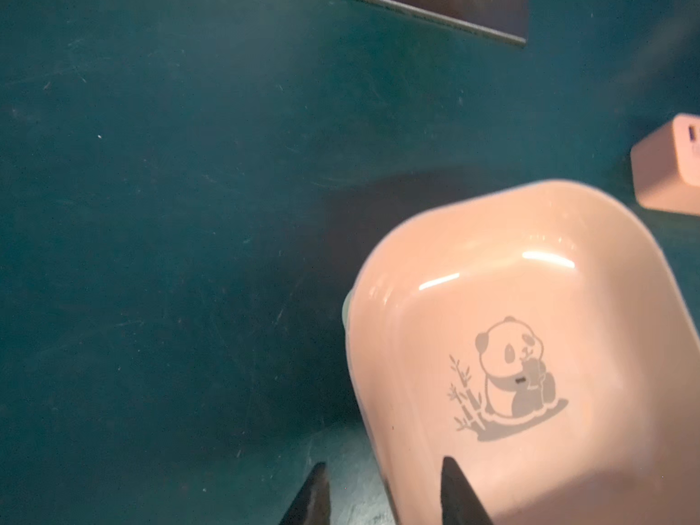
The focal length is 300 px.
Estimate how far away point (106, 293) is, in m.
0.164
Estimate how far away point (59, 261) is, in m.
0.164
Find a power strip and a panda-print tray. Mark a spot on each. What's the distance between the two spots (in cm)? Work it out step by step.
Power strip: at (695, 161), depth ≈ 19.4 cm
Panda-print tray: at (528, 362), depth ≈ 16.1 cm
Offset across the image ≈ 16.6 cm
Depth offset = 19.4 - 16.1 = 3.3 cm
Distance = sqrt(offset across the image^2 + depth offset^2) = sqrt(16.6^2 + 3.3^2) = 16.9 cm
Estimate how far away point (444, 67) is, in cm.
21.7
